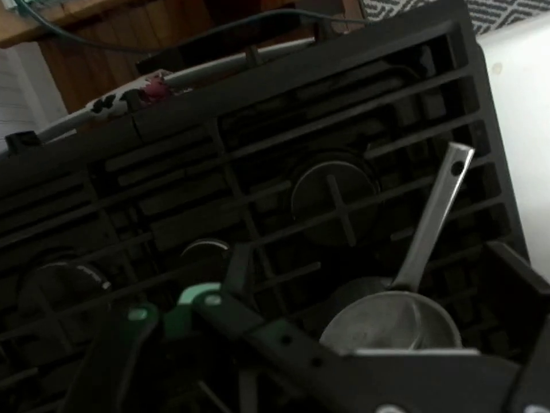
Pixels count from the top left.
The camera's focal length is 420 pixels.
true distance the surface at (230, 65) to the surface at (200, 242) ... 250mm.
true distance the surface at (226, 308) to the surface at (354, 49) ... 393mm.
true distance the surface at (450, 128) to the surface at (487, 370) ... 428mm.
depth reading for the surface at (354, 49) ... 441mm.
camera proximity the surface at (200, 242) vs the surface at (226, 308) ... The surface at (226, 308).
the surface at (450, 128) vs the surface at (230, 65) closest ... The surface at (450, 128).
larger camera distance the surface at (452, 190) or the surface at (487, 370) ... The surface at (452, 190).
